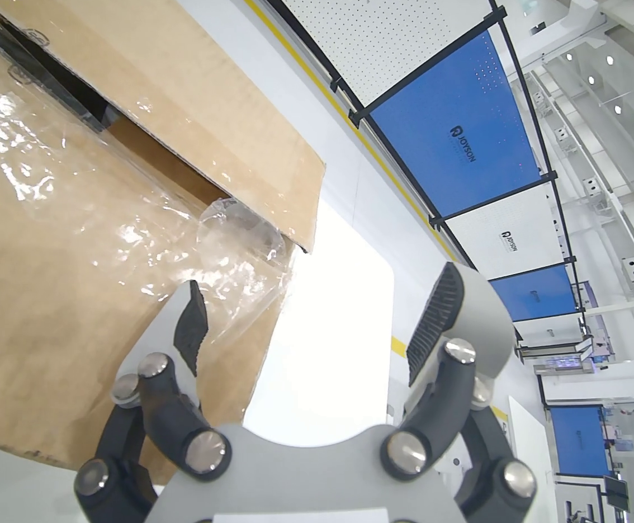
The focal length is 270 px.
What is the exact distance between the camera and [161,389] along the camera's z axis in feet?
0.233

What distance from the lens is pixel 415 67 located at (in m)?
1.840

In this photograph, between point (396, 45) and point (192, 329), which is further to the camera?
point (396, 45)

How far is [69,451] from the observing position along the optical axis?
8.7cm

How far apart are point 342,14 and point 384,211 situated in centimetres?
139.5

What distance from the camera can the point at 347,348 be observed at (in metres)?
0.460

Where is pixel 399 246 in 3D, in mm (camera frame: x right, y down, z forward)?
(680, -112, 2267)

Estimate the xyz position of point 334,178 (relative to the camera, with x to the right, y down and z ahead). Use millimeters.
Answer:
(110, -545, 1811)

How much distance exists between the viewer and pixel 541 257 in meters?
3.189

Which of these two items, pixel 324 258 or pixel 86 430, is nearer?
pixel 86 430

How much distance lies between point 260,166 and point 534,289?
455.6cm

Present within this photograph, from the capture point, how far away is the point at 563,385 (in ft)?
15.054

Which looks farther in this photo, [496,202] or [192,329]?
[496,202]

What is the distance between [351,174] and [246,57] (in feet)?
3.246

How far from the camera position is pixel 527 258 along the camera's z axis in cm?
324.6

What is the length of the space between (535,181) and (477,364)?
3.164 m

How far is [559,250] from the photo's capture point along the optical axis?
304.8 cm
